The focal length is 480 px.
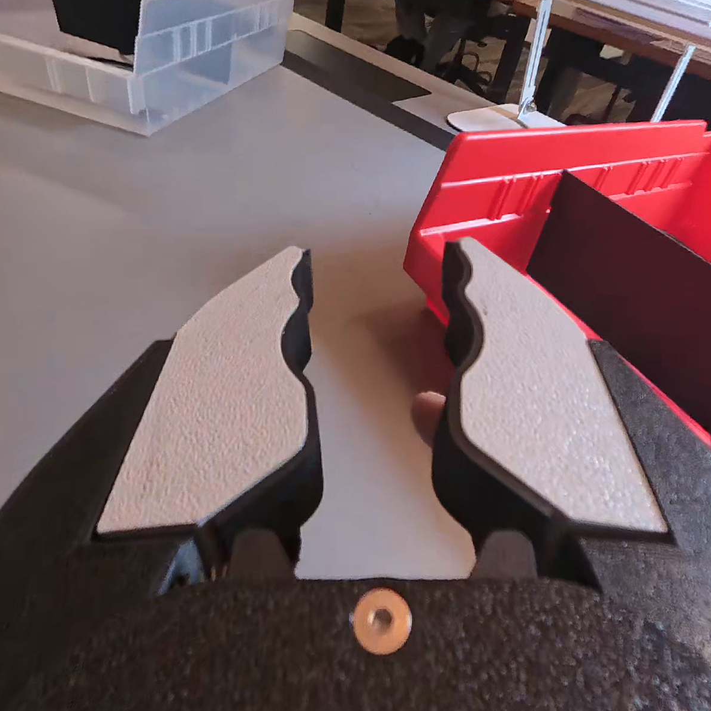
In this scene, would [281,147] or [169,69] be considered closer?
[169,69]

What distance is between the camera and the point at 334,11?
2232 mm

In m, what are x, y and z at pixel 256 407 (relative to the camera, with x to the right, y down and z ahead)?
(-0.016, 0.007, 0.082)

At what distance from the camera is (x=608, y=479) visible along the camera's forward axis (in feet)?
0.23

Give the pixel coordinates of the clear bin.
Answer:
(193, 36)

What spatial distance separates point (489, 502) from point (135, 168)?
35.5cm

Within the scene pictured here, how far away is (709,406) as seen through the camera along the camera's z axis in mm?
242

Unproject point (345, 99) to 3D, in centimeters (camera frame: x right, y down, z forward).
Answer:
(-1.0, -28.7, 49.7)

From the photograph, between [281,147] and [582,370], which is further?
[281,147]

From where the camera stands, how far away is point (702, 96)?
1252 millimetres

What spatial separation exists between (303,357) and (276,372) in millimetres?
23

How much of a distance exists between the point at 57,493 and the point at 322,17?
14.633ft

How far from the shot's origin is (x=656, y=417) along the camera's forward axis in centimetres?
7.7

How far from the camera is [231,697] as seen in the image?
0.166ft

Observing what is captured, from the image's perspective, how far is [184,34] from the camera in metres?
0.34

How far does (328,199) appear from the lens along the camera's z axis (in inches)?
13.80

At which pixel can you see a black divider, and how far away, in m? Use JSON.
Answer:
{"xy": [710, 329], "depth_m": 0.228}

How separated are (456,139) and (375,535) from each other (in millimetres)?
176
